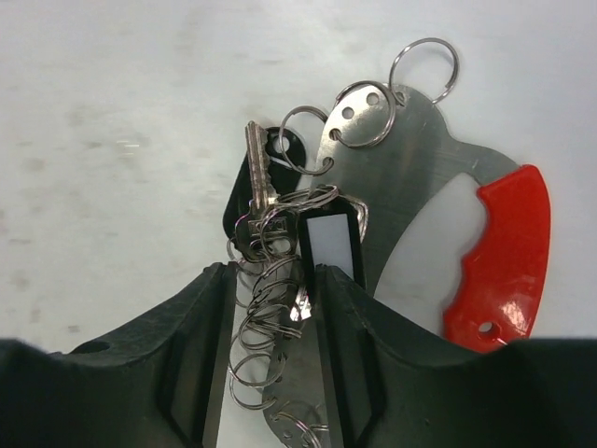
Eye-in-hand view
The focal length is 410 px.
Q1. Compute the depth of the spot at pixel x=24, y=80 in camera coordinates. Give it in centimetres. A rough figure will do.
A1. 16 centimetres

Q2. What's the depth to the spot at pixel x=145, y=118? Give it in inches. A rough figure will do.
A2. 6 inches

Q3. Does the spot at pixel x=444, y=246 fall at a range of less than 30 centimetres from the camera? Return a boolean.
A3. True

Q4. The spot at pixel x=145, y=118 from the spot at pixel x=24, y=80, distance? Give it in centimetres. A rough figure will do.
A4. 6 centimetres

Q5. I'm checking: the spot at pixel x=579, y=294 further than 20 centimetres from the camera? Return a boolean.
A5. False

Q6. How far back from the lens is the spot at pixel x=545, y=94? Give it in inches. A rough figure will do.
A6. 5 inches

